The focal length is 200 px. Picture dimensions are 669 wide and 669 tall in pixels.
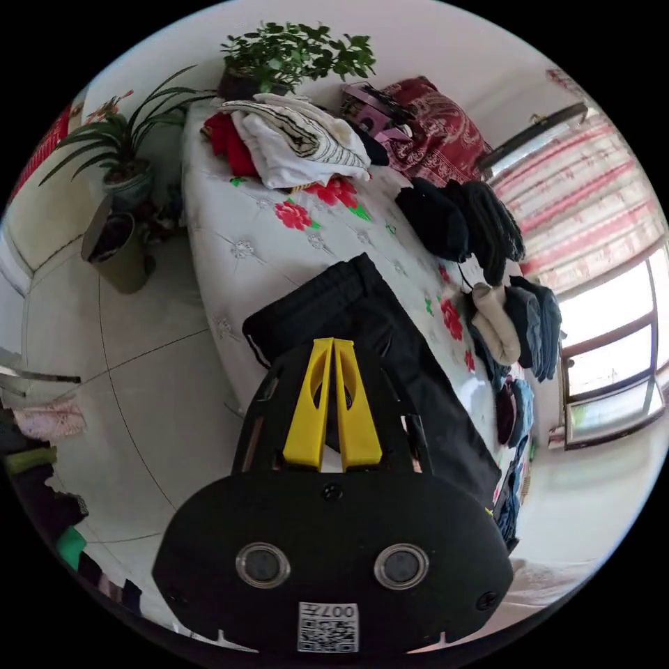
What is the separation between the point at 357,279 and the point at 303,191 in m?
0.249

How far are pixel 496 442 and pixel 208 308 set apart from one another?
0.940m

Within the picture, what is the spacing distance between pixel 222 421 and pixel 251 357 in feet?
2.429

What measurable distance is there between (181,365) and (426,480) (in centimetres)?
96.5

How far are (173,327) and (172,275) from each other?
0.280 m

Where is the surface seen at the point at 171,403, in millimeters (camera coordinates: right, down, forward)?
(-700, 272, 635)

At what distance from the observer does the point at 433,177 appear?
753 mm

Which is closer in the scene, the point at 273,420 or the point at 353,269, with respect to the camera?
the point at 273,420

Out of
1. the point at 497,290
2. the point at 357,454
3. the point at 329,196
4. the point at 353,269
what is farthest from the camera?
the point at 497,290

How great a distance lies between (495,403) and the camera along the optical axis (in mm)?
568

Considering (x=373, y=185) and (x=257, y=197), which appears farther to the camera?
(x=373, y=185)

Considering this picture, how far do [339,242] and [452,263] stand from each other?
548 millimetres

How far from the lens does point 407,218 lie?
519 mm

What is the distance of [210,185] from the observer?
21.6 cm

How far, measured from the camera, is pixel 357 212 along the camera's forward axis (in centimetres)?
38.1

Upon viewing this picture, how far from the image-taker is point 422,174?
714 mm

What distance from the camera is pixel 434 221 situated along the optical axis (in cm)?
45.7

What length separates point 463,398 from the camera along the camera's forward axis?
0.429 meters

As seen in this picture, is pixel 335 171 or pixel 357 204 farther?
pixel 357 204

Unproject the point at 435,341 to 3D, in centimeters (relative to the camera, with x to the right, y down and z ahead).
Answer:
(22.2, 0.2, 40.8)

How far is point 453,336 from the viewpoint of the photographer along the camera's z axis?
0.468m

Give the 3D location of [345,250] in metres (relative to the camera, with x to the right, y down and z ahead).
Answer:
(0.016, -0.157, 0.325)

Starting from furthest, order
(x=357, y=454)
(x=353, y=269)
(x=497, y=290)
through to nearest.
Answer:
(x=497, y=290) > (x=353, y=269) > (x=357, y=454)
